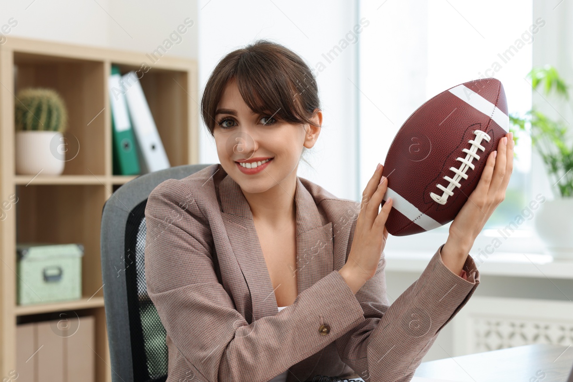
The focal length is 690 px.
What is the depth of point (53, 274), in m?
2.326
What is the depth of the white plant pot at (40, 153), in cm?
226.4
